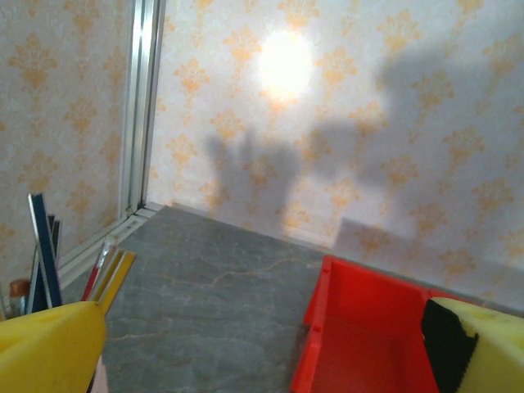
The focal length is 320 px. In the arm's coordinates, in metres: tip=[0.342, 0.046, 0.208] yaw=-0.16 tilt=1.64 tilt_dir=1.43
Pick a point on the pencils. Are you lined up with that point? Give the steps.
Pencils: pixel (42, 246)
Going straight down, the gripper lands: below the picture
Offset right in the picture ≈ -0.108 m
Offset up in the picture ≈ 0.070 m
Picture right, in the arm's axes = (cos(yaw), sin(yaw)) = (cos(-0.16), sin(-0.16)) = (0.987, -0.159)
Picture up, in the arm's axes = (-sin(yaw), cos(yaw)) = (0.159, 0.987)
Move = offset right * picture right + offset up * picture up = -0.108 * (0.987, -0.159) + 0.070 * (0.159, 0.987) = (-0.095, 0.086) m
Target = tip + move = (0.342, 0.046) + (-0.095, 0.086) = (0.247, 0.132) m
Distance to move = sqrt((-0.095)^2 + 0.086^2) = 0.128 m
Lined up (within 0.02 m)? 0.128 >= 0.02, so no
